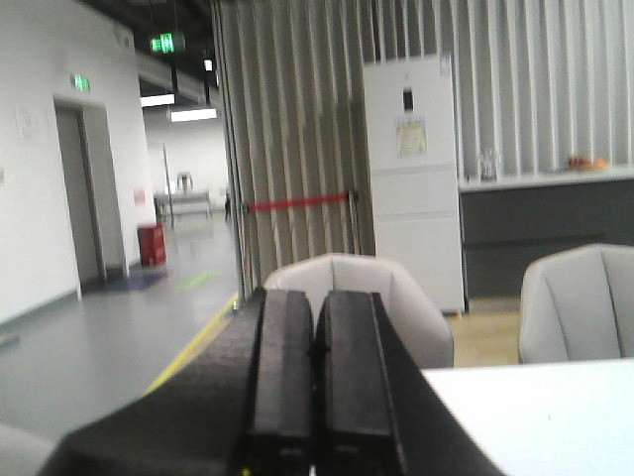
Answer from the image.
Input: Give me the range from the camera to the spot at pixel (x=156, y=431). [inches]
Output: about 2.6 in
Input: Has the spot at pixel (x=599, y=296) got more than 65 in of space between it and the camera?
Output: no
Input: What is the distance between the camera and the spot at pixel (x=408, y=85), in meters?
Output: about 3.142 m
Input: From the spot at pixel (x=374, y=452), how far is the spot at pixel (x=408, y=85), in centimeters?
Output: about 324.5 cm
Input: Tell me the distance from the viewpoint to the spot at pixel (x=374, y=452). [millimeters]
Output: about 70 mm
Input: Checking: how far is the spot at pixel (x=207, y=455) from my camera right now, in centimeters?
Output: about 6.4 cm
